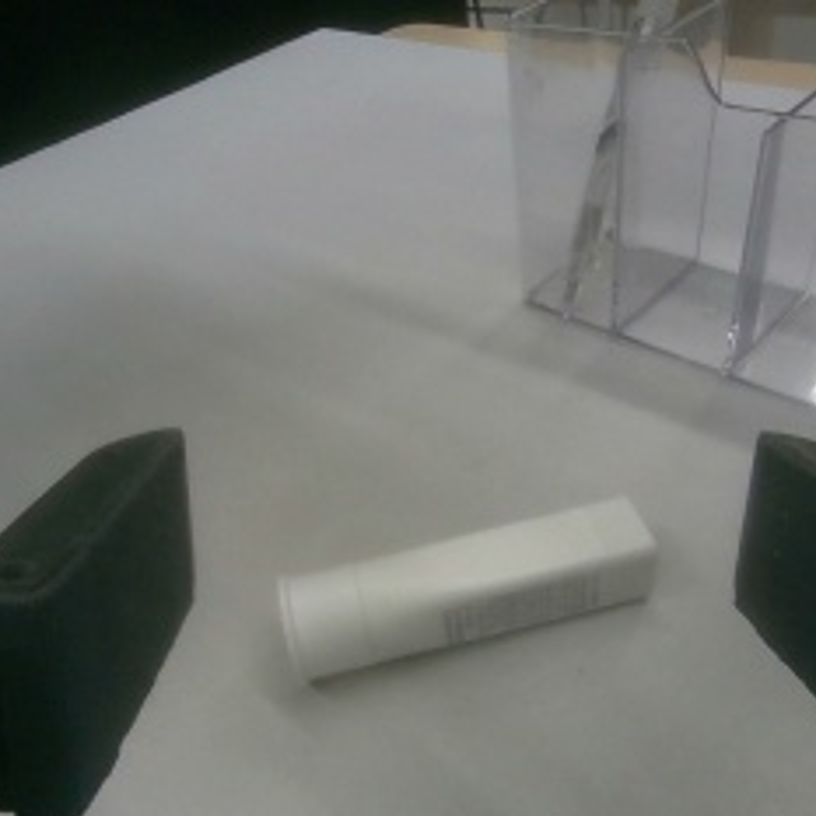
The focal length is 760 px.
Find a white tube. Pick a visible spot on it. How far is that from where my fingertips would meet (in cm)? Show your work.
Where the fingertips would meet: pixel (454, 464), depth: about 11.2 cm
White tube: pixel (551, 569), depth: about 17.6 cm
Ahead = object depth - fingertip depth = 17.6 - 11.2 = 6.4 cm
Right of the fingertips: about 2.7 cm
Down from the fingertips: about 2.8 cm
Total distance = sqrt(ahead^2 + right^2 + down^2) = sqrt(6.4^2 + 2.7^2 + 2.8^2) = 7.5 cm
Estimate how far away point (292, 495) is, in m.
0.235
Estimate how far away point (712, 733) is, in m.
0.163
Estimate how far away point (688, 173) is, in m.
0.213
